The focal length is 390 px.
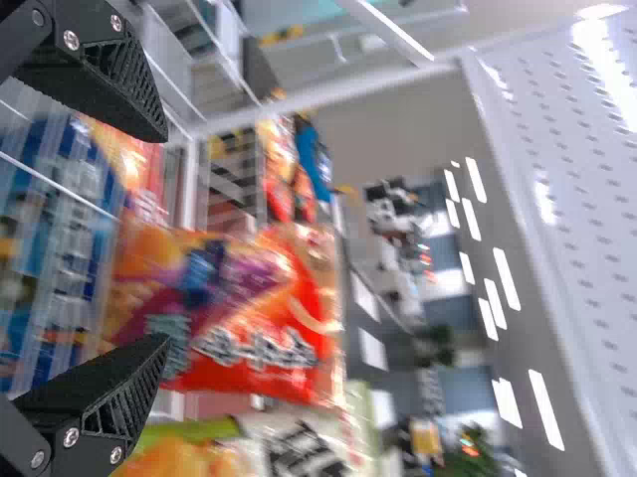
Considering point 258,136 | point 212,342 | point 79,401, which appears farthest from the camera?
point 258,136

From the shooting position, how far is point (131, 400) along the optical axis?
0.401 feet

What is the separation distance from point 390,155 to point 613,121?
79.66 inches

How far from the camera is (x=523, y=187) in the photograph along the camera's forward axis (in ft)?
1.152

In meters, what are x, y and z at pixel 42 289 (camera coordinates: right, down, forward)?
(-0.245, 0.047, 0.339)

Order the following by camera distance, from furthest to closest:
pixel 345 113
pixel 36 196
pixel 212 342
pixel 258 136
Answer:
1. pixel 345 113
2. pixel 258 136
3. pixel 36 196
4. pixel 212 342

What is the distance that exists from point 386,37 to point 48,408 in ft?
1.379

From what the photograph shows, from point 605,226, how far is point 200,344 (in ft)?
1.102

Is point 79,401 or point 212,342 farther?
point 212,342

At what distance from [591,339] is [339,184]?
2.271 m

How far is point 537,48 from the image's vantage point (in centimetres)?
40.6

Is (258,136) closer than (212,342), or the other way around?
(212,342)

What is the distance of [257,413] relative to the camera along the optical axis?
0.309 meters

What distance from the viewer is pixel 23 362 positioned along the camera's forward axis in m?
0.318

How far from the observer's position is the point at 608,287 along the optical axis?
0.300 m

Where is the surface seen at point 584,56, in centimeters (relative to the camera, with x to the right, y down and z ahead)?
(26.0, -18.0, 38.6)

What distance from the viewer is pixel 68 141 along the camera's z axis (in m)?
0.382

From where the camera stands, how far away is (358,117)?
2.086 meters

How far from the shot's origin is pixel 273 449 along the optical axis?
0.938ft

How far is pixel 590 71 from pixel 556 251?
0.195 m

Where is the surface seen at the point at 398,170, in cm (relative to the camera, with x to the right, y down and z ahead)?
(47.1, -41.1, 244.5)

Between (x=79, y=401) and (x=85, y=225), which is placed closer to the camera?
(x=79, y=401)

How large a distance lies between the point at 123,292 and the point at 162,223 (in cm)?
13.8
